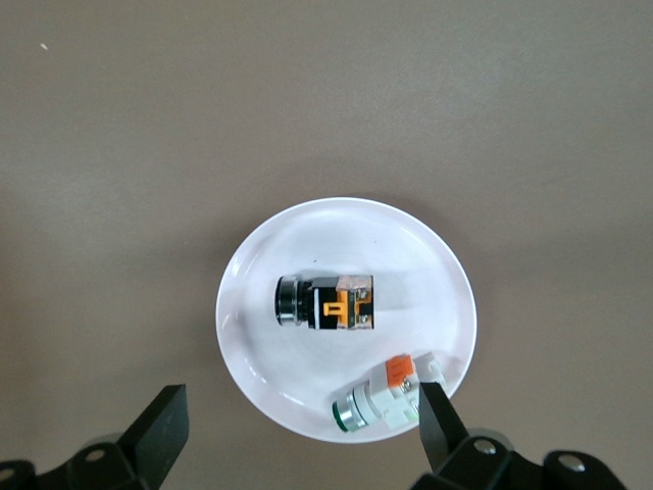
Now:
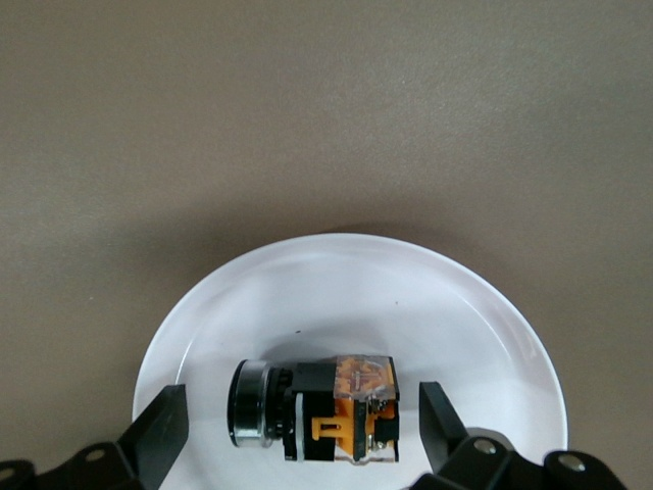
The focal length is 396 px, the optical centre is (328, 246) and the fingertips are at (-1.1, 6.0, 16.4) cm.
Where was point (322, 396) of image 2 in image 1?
[329, 290]
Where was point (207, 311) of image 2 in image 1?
[260, 248]
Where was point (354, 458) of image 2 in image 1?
[348, 326]
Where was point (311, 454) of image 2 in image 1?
[323, 325]
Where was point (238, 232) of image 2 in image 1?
[277, 199]
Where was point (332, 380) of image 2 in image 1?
[335, 282]
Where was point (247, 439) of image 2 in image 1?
[286, 320]
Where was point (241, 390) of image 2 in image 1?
[282, 291]
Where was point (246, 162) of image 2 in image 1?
[282, 156]
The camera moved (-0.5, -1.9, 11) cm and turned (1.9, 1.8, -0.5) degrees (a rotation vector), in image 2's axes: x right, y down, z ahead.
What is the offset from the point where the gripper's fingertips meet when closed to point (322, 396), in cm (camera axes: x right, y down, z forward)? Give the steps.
In image 1: (329, 290)
Lens distortion: small
Without the rotation = (329, 290) rotated by (-1.9, -1.8, 0.5) degrees = (316, 303)
Disparity in y = 303 - 396 = -93 px
Pixels from centre = 303 - 246 = 57 px
Depth = (focal length * move down - pixels from centre * move ahead) / disparity = (396 * (-1.9) - 57 * 11) / (-93) = (-752.4 - 627) / (-93) = -1379.4 / (-93) = 14.8 cm
Right of the camera = (x - centre x) * depth / focal length = (322 - 328) * 14.8 / 396 = -0.2 cm
Down from the camera = (y - centre y) * depth / focal length = (396 - 246) * 14.8 / 396 = 5.6 cm
From the fingertips = (right, down, depth) - fingertips = (-0.2, 5.6, 14.8) - (-1.1, 6.0, 16.4) = (0.9, -0.4, -1.6) cm
Between the fingers? yes
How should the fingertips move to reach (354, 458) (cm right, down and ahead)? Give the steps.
In image 1: (348, 326)
Lens distortion: small
Without the rotation = (348, 326) rotated by (-1.9, -1.8, 0.5) degrees = (335, 340)
Disparity in y = 340 - 458 = -118 px
Pixels from centre = 340 - 246 = 94 px
Depth = (focal length * move down - pixels from centre * move ahead) / disparity = (396 * (-1.9) - 94 * 11) / (-118) = (-752.4 - 1034) / (-118) = -1786.4 / (-118) = 15.1 cm
Right of the camera = (x - centre x) * depth / focal length = (354 - 328) * 15.1 / 396 = 1.0 cm
Down from the camera = (y - centre y) * depth / focal length = (458 - 246) * 15.1 / 396 = 8.1 cm
From the fingertips = (right, down, depth) - fingertips = (1.0, 8.1, 15.1) - (-1.1, 6.0, 16.4) = (2.1, 2.1, -1.3) cm
Between the fingers? no
